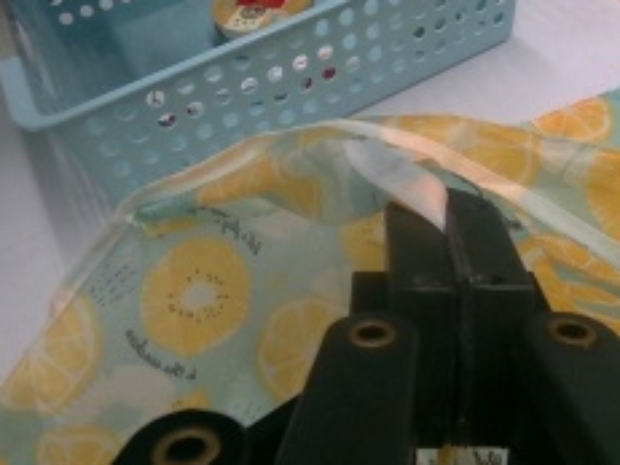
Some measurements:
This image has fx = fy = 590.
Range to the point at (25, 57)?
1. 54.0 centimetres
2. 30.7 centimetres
2.
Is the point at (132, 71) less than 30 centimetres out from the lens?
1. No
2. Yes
1.
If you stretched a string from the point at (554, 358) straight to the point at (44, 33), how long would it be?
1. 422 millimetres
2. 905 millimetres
1.
